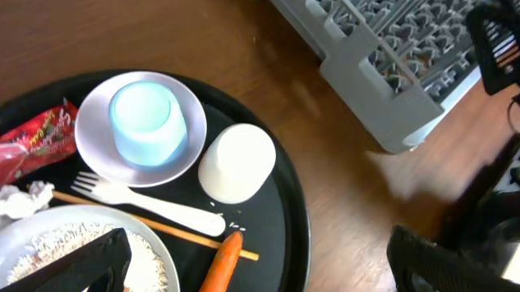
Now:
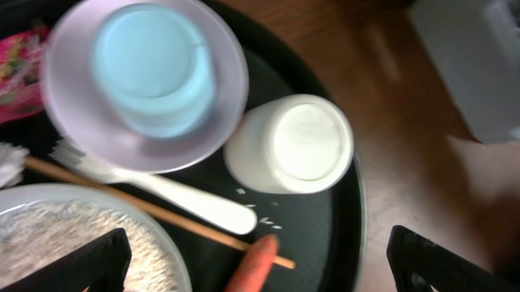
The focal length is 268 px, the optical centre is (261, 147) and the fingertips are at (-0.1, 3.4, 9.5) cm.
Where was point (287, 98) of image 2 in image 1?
[229, 126]
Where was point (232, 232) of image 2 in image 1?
[208, 235]
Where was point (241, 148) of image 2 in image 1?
[207, 167]
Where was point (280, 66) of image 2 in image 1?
[232, 113]
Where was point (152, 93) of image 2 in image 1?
[147, 129]
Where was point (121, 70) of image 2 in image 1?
[128, 117]
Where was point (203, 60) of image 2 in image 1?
[175, 109]
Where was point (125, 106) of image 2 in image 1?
[131, 137]
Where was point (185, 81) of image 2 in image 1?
[166, 121]
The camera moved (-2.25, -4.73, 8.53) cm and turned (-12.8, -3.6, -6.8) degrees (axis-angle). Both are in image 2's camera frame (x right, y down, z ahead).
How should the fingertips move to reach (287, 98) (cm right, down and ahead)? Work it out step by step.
Same point in image 1: (229, 126)
Lens distortion: small
Without the rotation = (229, 126) rotated by (12.8, 3.6, 6.8) degrees = (251, 61)
Disparity in y = 61 - 98 = -37 px
Pixels from centre = 61 - 147 = -86 px
Depth = (focal length * move down - pixels from centre * move ahead) / disparity = (268 * (-4.73) - (-86) * 8.53) / (-37) = (-1267.64 - (-733.58)) / (-37) = -534.06 / (-37) = 14.4 cm
Right of the camera = (x - centre x) * depth / focal length = (287 - 261) * 14.4 / 268 = 1.4 cm
Down from the camera = (y - centre y) * depth / focal length = (98 - 147) * 14.4 / 268 = -2.6 cm
Offset = (right, down, depth) - fingertips = (1.4, -2.6, 14.4) - (-0.1, 3.4, 9.5) = (1.5, -6.0, 4.9) cm
Between the fingers? no
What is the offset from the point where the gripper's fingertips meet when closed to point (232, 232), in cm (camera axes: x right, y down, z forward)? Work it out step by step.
Same point in image 1: (208, 235)
Lens distortion: small
Without the rotation = (208, 235) rotated by (12.8, 3.6, 6.8) degrees = (221, 166)
Disparity in y = 166 - 232 = -66 px
Pixels from centre = 166 - 147 = 19 px
Depth = (focal length * move down - pixels from centre * move ahead) / disparity = (268 * (-4.73) - 19 * 8.53) / (-66) = (-1267.64 - 162.07) / (-66) = -1429.71 / (-66) = 21.7 cm
Right of the camera = (x - centre x) * depth / focal length = (232 - 261) * 21.7 / 268 = -2.3 cm
Down from the camera = (y - centre y) * depth / focal length = (232 - 147) * 21.7 / 268 = 6.9 cm
Offset = (right, down, depth) - fingertips = (-2.3, 6.9, 21.7) - (-0.1, 3.4, 9.5) = (-2.2, 3.5, 12.2) cm
Between the fingers? no
